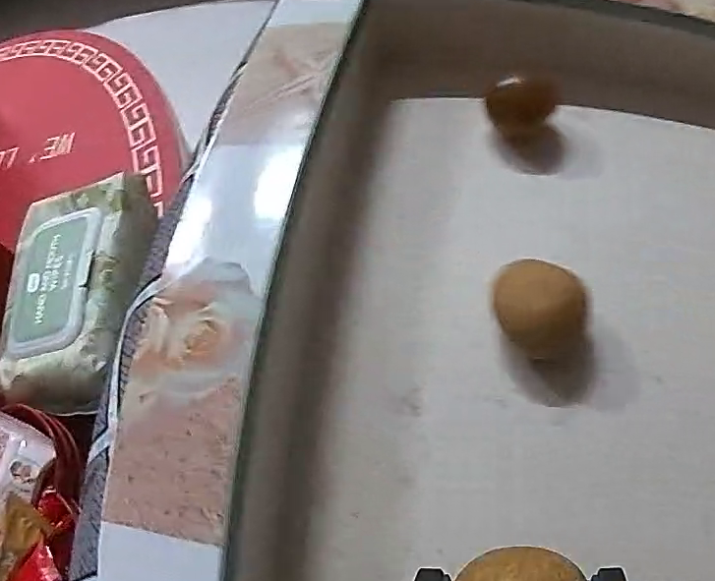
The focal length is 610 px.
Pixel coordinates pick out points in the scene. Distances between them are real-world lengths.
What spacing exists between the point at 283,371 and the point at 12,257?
1.295 feet

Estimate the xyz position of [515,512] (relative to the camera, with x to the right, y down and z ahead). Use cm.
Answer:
(3.9, 5.5, 13.9)

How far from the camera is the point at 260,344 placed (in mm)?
137

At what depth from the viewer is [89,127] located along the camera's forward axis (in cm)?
51.4

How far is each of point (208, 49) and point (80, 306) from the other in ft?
2.75

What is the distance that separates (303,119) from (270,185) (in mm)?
28

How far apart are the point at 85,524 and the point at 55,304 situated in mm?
229

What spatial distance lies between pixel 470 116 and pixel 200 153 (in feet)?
0.31

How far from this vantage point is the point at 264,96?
0.713 ft

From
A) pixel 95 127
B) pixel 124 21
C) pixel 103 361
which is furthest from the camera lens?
pixel 124 21

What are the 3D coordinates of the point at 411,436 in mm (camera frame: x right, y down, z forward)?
(14, 38, 153)

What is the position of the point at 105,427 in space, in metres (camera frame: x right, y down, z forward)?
(-0.083, 0.038, 0.180)

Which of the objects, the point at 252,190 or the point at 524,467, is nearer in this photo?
the point at 524,467

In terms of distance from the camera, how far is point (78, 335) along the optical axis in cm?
34.8

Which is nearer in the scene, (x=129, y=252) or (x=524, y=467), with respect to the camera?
(x=524, y=467)

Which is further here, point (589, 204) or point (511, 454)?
point (589, 204)

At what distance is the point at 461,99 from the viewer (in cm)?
19.9

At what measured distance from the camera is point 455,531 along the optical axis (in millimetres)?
140

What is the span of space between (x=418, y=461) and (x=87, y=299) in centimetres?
28.4

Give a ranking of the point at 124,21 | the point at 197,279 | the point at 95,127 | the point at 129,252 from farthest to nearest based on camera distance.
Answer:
the point at 124,21
the point at 95,127
the point at 129,252
the point at 197,279

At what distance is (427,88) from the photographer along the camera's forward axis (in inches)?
8.01

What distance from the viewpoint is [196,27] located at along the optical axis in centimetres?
109.1

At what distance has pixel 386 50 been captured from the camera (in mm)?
202
